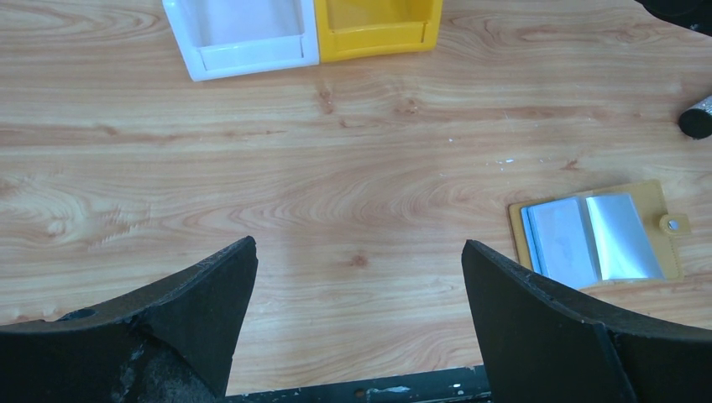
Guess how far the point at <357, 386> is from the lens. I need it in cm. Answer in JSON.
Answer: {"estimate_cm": 35.3}
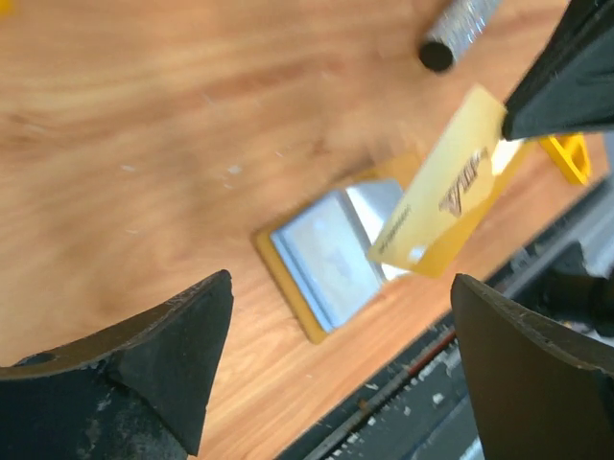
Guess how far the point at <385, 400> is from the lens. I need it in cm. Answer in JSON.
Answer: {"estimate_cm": 38.3}
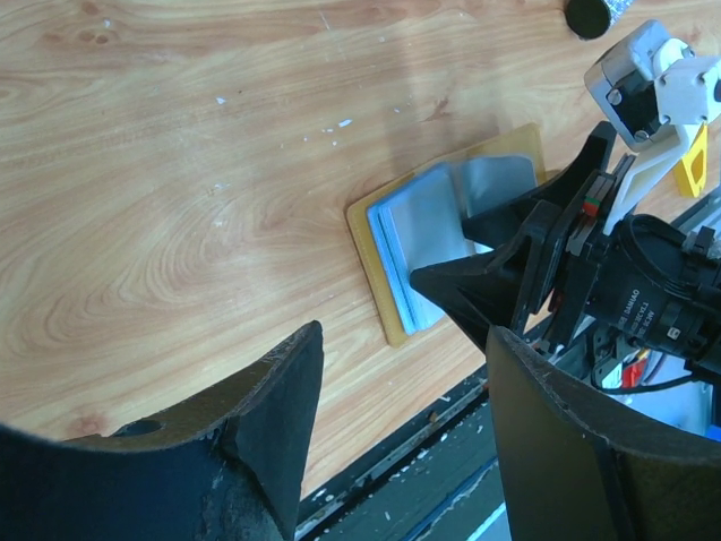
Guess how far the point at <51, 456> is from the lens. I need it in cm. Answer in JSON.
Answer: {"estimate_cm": 4.1}
